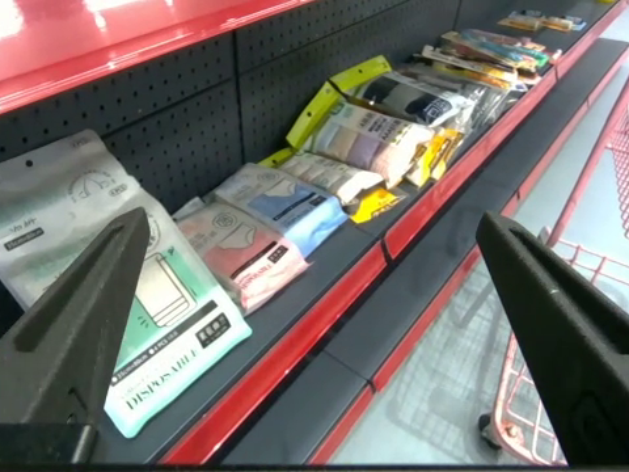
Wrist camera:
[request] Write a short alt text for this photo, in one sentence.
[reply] A robot's gripper reaches toward a row of colourful packaged goods, with a wire cart off to the right.
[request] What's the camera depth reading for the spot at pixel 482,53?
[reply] 110 cm
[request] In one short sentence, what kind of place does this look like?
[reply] It looks like a shop aisle or a mock-up of one.
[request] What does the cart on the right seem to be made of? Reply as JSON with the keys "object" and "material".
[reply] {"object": "cart", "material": "metal wire"}
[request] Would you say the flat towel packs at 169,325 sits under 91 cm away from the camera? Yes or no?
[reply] yes
